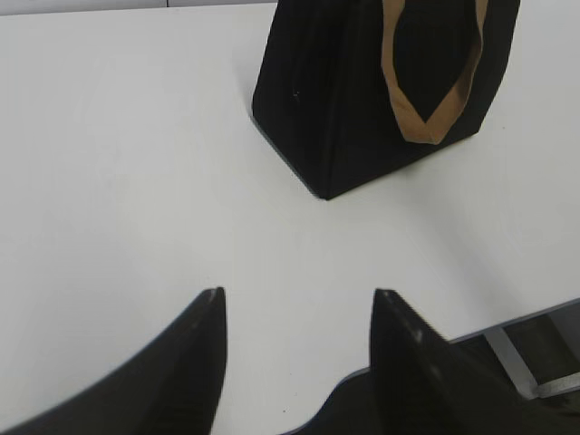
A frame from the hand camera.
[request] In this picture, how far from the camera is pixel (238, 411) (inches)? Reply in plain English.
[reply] Maybe 12.6 inches.
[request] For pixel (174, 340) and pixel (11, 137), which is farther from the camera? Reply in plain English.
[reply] Pixel (11, 137).
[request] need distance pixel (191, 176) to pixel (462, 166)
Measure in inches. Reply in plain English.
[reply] I get 11.8 inches.
